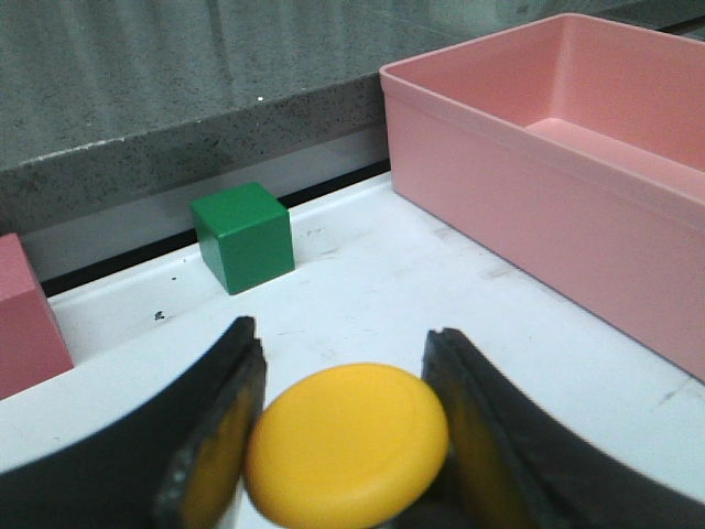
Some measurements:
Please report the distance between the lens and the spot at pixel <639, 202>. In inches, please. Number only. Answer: 10.7
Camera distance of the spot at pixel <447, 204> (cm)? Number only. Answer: 39.4
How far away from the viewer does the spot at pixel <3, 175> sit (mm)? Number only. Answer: 299
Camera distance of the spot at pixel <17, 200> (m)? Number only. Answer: 0.310
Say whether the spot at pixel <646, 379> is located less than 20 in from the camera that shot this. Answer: yep
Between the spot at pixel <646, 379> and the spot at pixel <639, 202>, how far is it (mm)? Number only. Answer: 95
